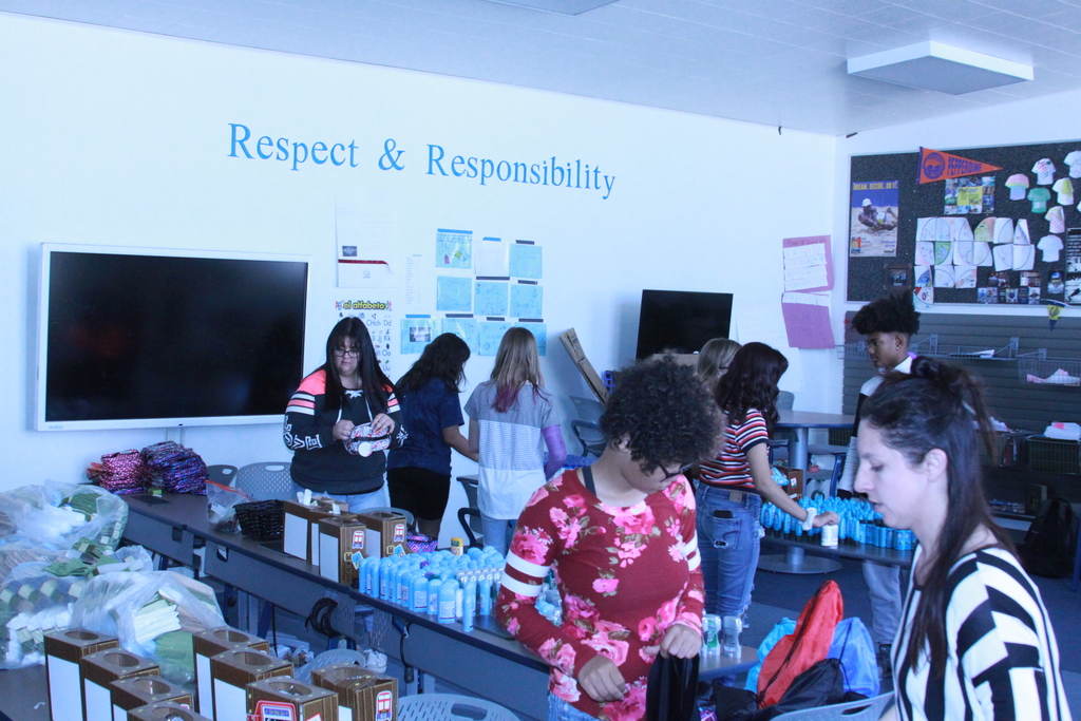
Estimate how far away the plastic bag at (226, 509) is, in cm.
382.8
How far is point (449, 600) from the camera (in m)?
2.693
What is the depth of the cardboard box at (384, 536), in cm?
317.0
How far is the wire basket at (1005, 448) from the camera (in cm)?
660.5
